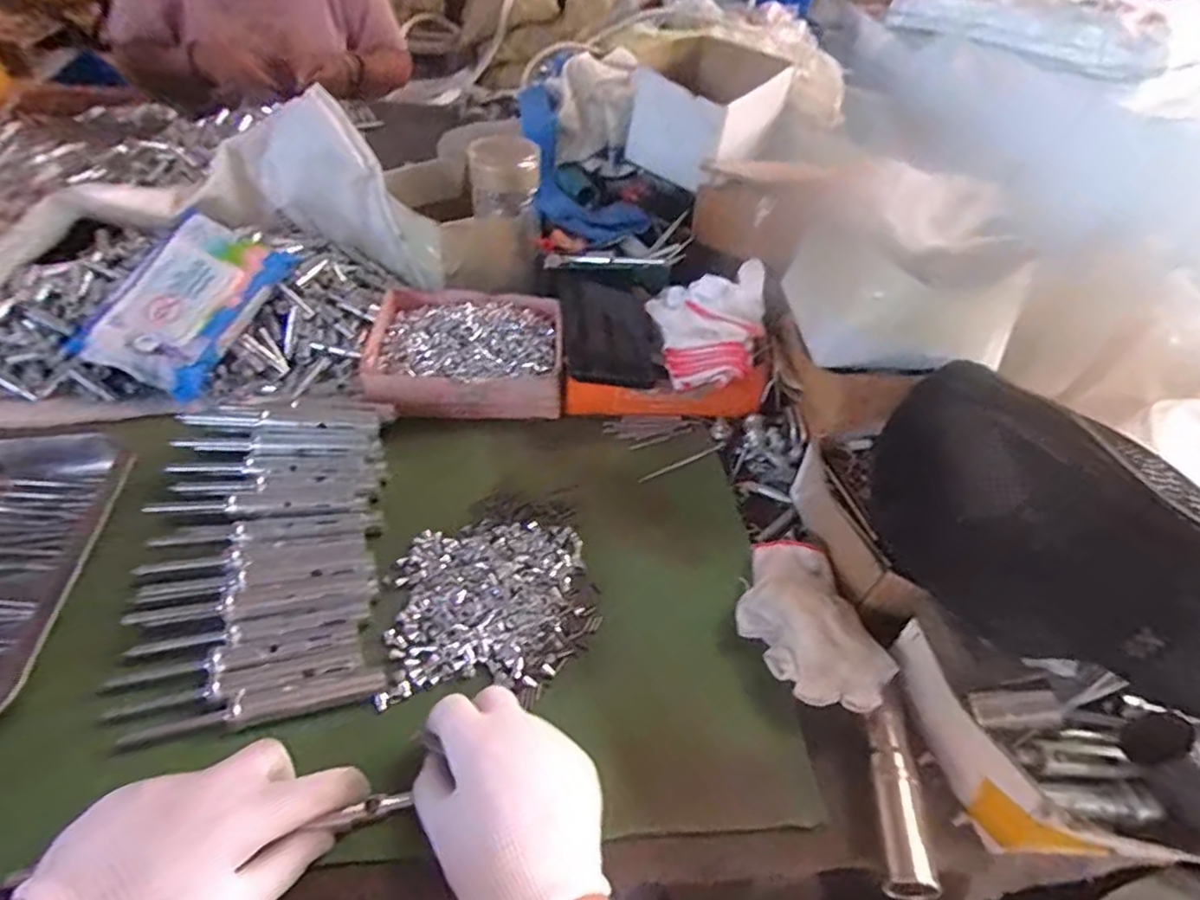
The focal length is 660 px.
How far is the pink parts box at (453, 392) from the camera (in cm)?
63.0
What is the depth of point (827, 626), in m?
0.418
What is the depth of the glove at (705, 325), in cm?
60.7
